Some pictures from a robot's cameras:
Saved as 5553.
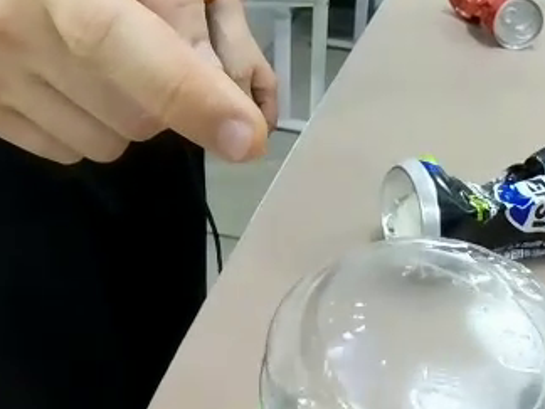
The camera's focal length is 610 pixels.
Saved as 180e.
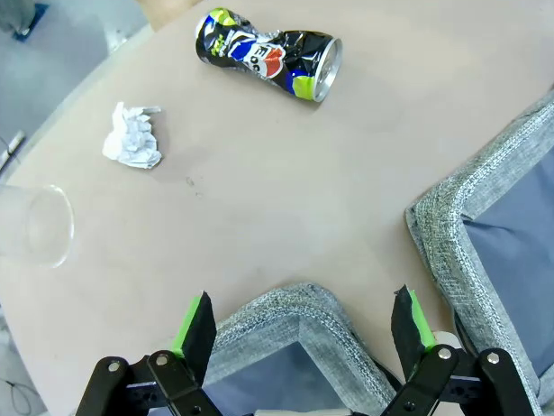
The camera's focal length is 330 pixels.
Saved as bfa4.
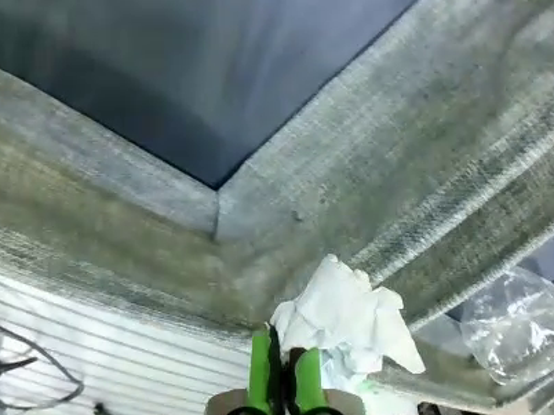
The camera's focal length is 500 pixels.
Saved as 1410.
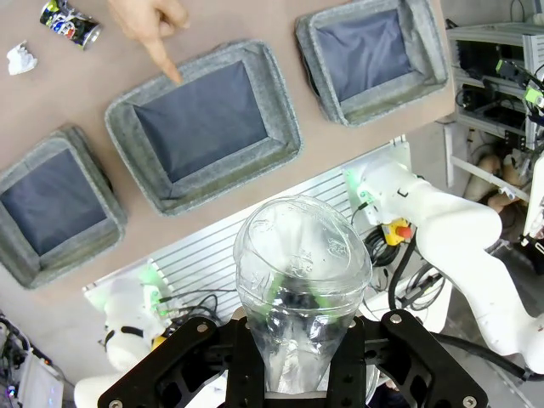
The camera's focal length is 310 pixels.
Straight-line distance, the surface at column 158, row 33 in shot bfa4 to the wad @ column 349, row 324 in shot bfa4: 14.6 cm.
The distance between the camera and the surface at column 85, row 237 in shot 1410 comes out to 54.4 cm.
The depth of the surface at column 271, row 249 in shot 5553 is 28.5 cm.
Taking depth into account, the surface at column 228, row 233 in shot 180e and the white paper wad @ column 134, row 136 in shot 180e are 11.1 cm apart.
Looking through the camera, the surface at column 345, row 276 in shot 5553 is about 12.7 cm away.
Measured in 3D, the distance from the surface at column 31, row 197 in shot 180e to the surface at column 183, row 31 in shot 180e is 25.5 cm.
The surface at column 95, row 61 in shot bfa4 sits 20.8 cm from the camera.
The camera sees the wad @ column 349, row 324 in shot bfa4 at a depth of 14.9 cm.
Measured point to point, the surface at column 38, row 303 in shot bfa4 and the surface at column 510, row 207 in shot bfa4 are 49.4 cm apart.
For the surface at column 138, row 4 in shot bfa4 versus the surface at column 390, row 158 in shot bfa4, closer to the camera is the surface at column 138, row 4 in shot bfa4.
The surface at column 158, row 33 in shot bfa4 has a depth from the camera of 20.6 cm.
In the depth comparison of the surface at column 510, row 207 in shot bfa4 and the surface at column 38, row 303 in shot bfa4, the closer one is the surface at column 510, row 207 in shot bfa4.
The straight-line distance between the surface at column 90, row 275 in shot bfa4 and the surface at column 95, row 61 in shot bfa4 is 9.5 cm.
